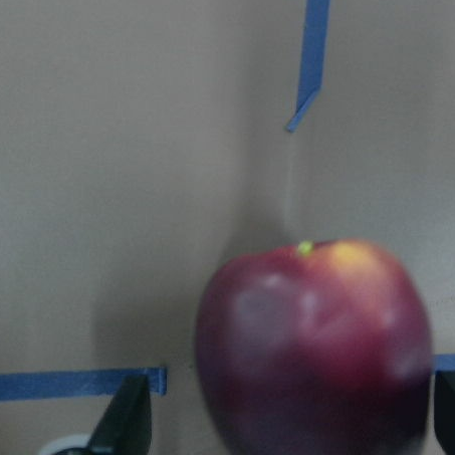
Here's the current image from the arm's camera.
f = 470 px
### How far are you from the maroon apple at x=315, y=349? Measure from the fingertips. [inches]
My estimate: 0.7 inches.

